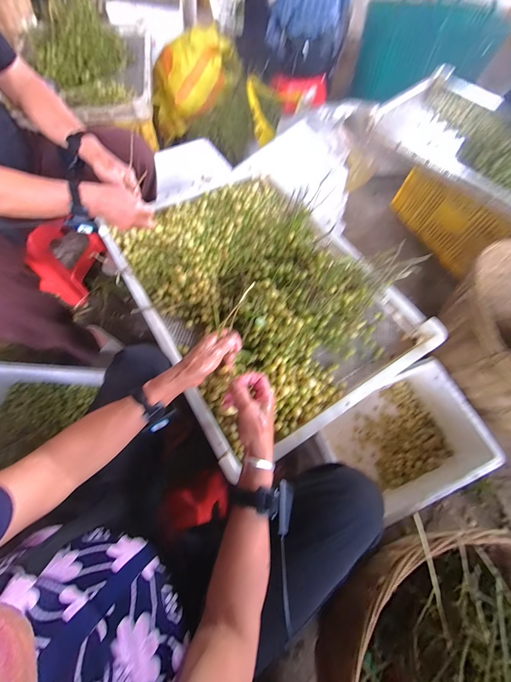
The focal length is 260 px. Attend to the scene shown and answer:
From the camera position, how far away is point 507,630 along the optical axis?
39.0 cm

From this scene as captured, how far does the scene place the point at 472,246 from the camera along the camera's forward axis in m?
1.026

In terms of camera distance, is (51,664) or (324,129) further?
(324,129)

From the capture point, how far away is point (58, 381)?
31.28 inches

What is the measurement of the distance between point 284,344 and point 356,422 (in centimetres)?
45.0

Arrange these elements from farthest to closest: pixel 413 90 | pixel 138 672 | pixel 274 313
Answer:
pixel 413 90, pixel 274 313, pixel 138 672

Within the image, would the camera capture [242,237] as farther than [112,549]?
Yes

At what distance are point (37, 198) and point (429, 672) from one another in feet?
3.482

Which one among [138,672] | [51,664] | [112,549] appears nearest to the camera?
[51,664]

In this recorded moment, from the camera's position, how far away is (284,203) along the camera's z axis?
2.681 ft

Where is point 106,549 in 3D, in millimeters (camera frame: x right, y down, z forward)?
(-203, 285, 353)

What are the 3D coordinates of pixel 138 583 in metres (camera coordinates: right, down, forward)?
(-0.149, 0.310, 0.330)

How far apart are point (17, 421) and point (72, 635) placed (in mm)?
747

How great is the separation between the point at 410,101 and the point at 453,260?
666mm

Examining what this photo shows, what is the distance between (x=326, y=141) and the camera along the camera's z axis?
108.2 cm

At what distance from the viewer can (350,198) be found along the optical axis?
3.903 ft

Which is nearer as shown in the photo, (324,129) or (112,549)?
(112,549)

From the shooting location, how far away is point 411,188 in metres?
1.144

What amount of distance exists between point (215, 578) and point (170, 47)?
2031 millimetres

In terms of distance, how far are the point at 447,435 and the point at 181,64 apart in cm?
198.3

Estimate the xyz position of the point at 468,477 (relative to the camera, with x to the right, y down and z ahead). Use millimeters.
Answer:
(533, 341, 646)

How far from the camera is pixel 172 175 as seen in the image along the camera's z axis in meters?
1.170

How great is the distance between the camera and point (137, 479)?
0.738 meters
